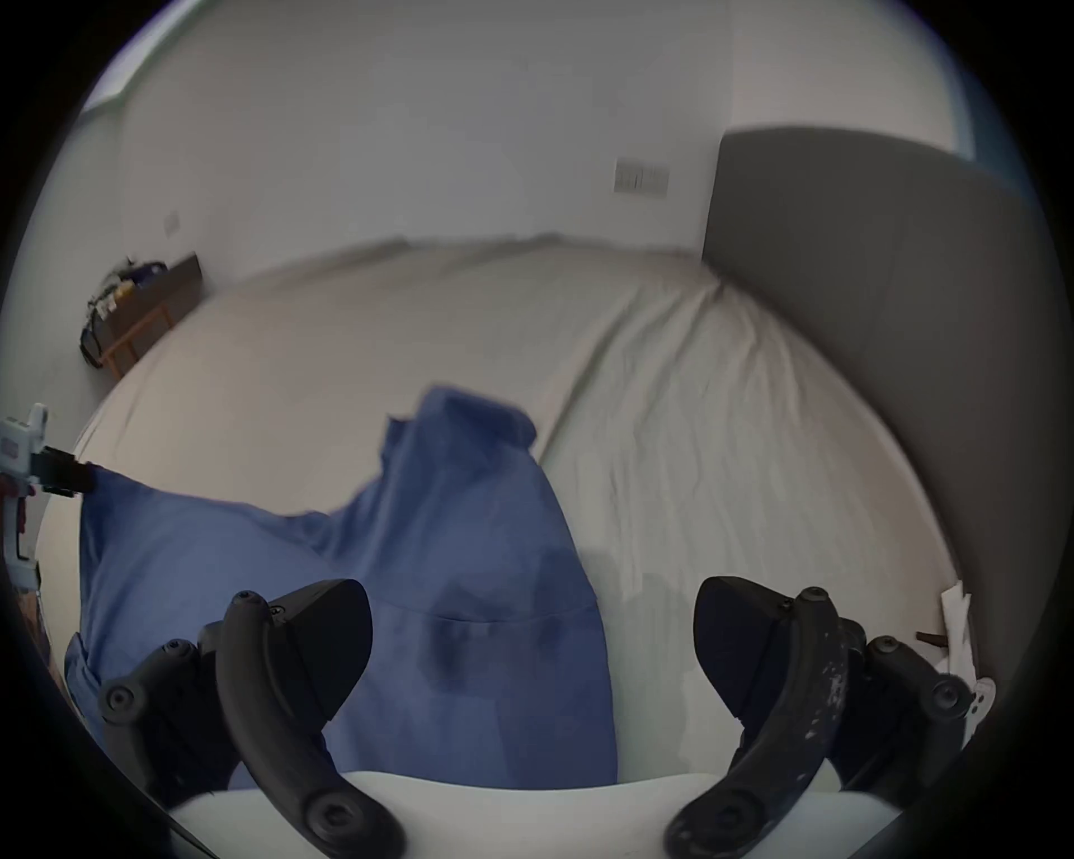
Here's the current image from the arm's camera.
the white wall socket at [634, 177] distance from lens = 77.0 centimetres.
